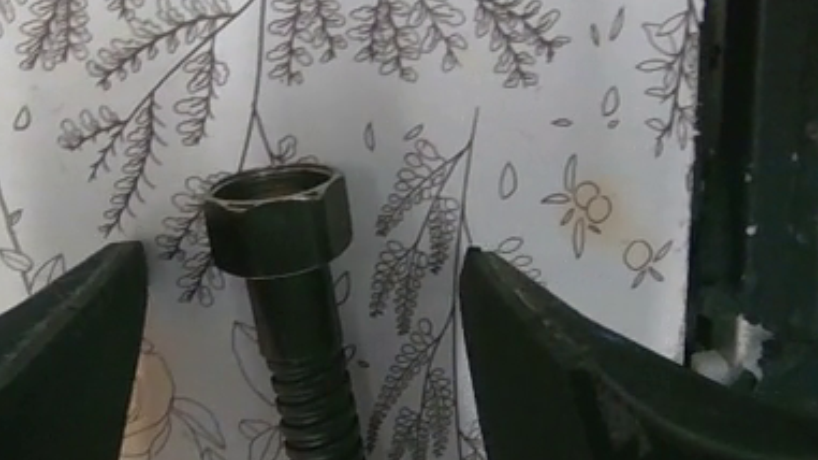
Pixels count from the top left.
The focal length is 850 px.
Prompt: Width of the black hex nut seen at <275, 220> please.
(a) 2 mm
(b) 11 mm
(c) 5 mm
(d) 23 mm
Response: d

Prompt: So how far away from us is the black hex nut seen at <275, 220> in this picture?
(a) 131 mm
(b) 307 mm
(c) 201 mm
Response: a

